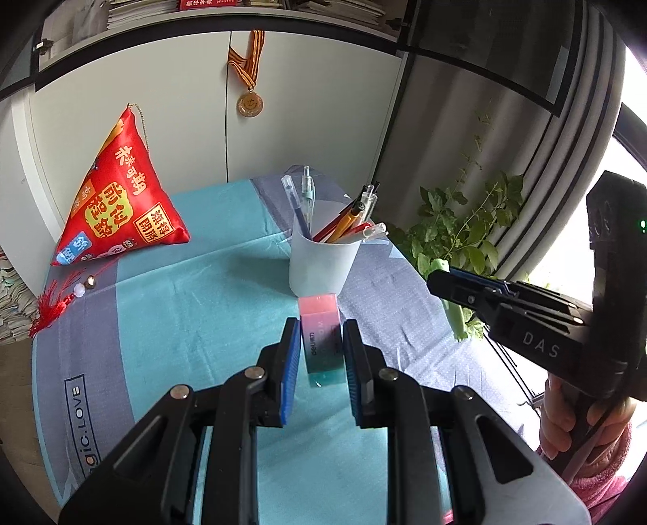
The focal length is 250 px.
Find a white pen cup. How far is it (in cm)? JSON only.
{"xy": [320, 267], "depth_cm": 24.2}
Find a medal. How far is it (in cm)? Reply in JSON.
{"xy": [250, 104], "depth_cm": 47.9}
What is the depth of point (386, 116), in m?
0.71
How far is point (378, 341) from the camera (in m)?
0.26
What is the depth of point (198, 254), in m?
0.30
